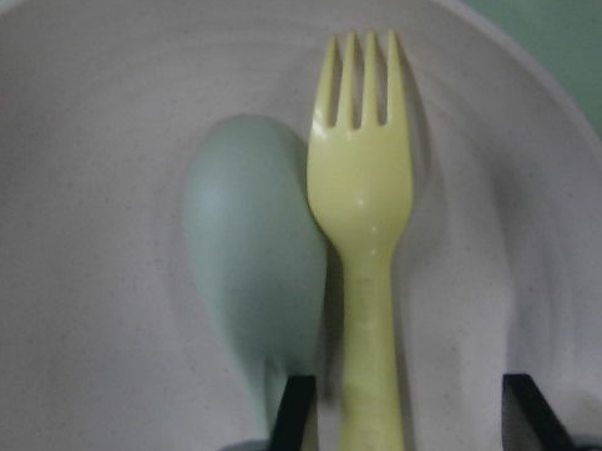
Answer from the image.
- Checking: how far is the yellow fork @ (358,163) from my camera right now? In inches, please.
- I'd say 5.4 in.
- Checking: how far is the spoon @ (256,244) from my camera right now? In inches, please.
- I'd say 5.7 in.
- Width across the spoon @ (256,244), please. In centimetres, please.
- Approximately 3.3 cm.
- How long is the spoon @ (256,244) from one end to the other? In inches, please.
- About 2.8 in, I think.
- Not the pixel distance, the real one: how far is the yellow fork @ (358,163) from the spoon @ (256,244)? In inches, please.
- Somewhere around 1.3 in.
